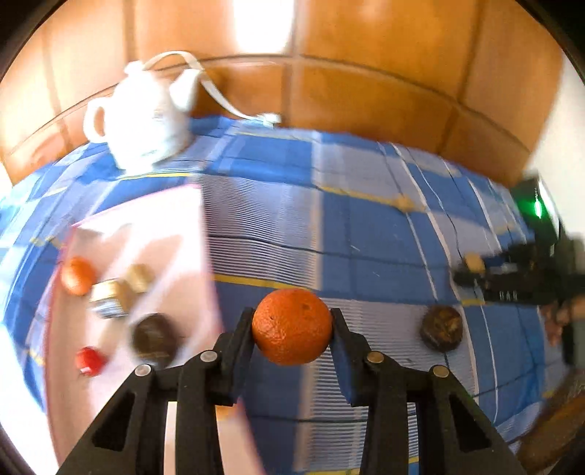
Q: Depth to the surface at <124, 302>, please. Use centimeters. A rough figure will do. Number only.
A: 15
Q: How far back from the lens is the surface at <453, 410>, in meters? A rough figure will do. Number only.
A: 0.05
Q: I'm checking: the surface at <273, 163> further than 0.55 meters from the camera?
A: No.
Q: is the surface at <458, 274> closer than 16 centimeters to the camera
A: No.
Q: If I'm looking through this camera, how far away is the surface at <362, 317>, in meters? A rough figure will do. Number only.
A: 0.18
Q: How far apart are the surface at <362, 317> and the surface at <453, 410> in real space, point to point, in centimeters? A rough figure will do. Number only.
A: 14
